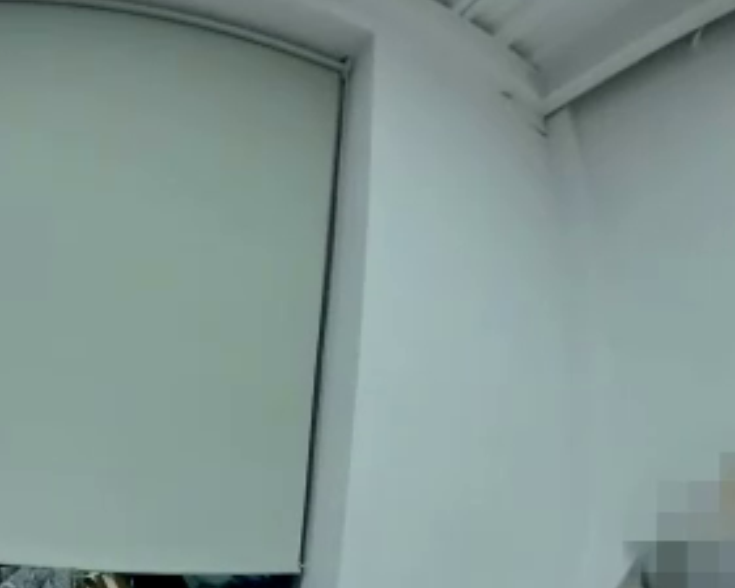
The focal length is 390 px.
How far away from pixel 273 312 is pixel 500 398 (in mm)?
839

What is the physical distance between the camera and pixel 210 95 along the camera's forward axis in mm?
1384

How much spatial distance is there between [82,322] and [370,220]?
0.901 meters

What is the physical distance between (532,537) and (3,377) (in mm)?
1840

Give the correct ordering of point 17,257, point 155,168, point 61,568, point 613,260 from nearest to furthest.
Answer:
point 61,568 → point 17,257 → point 155,168 → point 613,260

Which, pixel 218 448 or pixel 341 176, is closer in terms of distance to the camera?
pixel 218 448

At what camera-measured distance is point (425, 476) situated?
109.9cm

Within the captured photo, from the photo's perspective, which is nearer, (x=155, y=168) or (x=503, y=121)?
(x=155, y=168)

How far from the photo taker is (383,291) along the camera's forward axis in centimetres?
122.1

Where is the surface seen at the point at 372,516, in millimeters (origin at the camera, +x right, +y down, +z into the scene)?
(29, 604, 972)

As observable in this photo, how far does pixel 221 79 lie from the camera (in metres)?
1.431

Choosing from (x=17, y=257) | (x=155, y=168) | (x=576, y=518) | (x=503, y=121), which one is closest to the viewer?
(x=17, y=257)

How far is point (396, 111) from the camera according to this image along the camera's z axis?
5.015 ft

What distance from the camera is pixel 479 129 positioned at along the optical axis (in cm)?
178.5

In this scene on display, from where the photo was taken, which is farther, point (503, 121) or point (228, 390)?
point (503, 121)

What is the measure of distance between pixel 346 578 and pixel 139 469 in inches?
25.88

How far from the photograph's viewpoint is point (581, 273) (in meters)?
1.764

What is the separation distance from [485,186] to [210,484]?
4.941ft

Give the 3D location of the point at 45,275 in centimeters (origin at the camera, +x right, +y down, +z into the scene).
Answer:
(-88.4, -10.8, 92.1)

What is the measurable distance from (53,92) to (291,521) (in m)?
1.636

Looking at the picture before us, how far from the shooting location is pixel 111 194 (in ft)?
3.581

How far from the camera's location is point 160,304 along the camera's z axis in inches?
41.94

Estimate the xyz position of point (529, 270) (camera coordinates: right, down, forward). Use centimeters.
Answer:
(66.6, -11.5, 165.8)
